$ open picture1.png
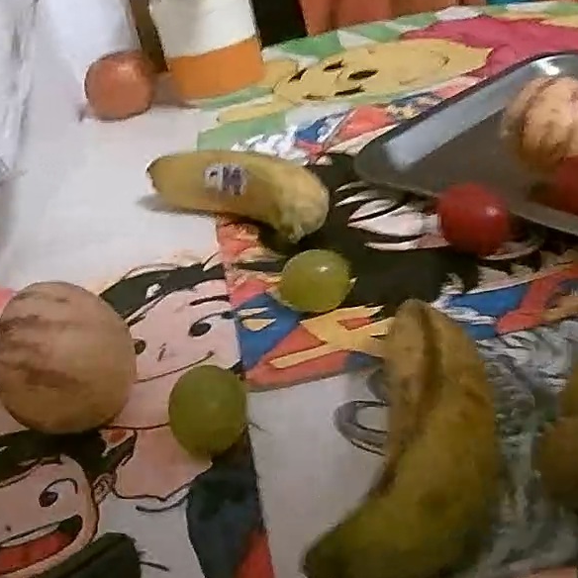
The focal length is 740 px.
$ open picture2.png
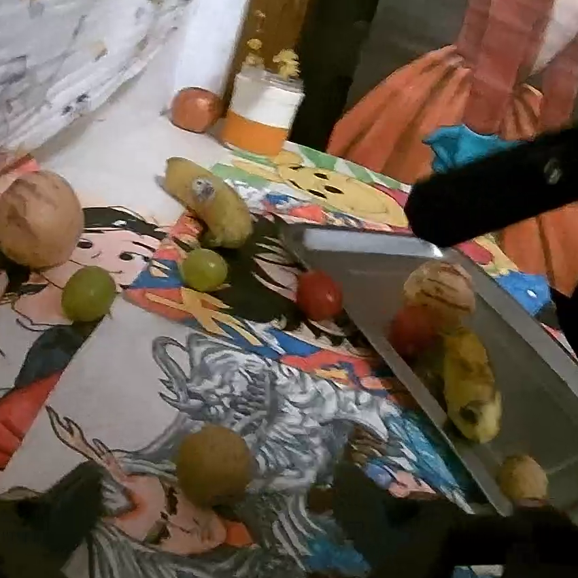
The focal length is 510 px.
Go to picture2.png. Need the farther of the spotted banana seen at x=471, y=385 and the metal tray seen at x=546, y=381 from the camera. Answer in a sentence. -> It would be the metal tray.
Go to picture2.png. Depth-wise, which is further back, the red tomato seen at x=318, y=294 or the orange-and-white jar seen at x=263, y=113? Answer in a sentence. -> The orange-and-white jar lies farther out.
